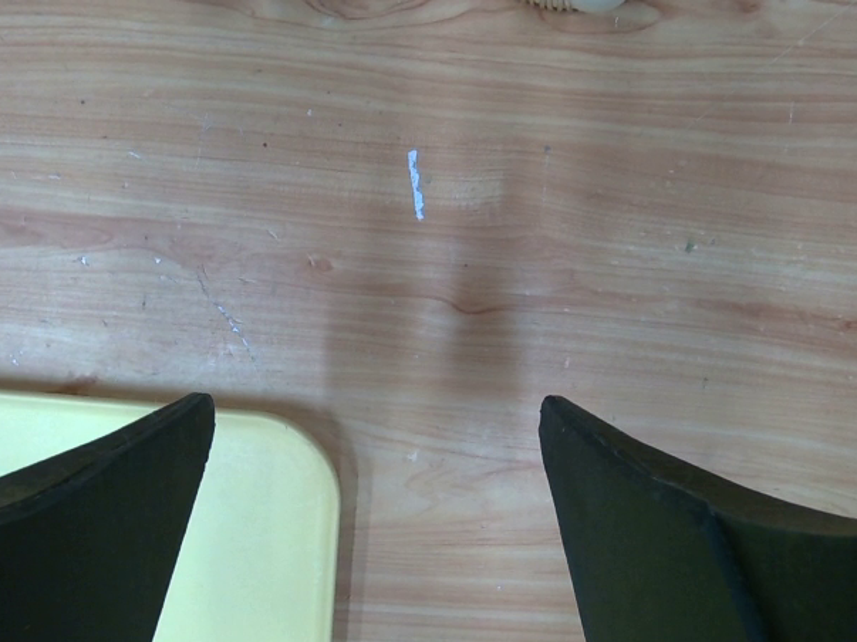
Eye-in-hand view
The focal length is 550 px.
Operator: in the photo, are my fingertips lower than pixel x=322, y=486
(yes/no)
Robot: No
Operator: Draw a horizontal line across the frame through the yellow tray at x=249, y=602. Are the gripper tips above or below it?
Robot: Above
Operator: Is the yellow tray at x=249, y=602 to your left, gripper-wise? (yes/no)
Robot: Yes
